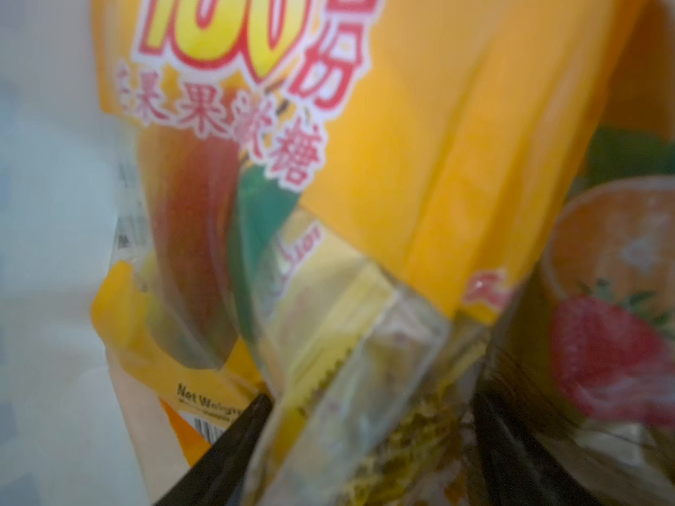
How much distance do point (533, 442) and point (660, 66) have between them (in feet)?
0.236

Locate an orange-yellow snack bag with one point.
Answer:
(439,153)

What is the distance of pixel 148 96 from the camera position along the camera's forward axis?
0.078m

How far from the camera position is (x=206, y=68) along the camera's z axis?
0.223ft

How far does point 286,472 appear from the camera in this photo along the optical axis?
0.209 ft

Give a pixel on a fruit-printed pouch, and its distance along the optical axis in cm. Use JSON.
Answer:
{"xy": [641, 315], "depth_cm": 4.6}

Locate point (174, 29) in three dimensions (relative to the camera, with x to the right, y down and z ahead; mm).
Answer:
(-37, -49, 71)

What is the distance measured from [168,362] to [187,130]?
0.248 feet

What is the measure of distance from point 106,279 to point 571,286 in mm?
155

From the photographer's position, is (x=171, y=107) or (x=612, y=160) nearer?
(x=612, y=160)

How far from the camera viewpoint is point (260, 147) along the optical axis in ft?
0.199

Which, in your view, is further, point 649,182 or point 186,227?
point 186,227

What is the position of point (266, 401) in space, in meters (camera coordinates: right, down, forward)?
(-0.018, 0.036, 0.077)

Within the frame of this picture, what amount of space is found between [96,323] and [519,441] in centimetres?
14.8

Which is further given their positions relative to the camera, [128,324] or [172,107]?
[128,324]

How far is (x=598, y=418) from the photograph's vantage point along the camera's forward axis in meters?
0.054

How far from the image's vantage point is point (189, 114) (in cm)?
7.3

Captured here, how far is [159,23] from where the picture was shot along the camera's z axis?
0.238 feet

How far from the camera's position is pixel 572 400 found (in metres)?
0.057
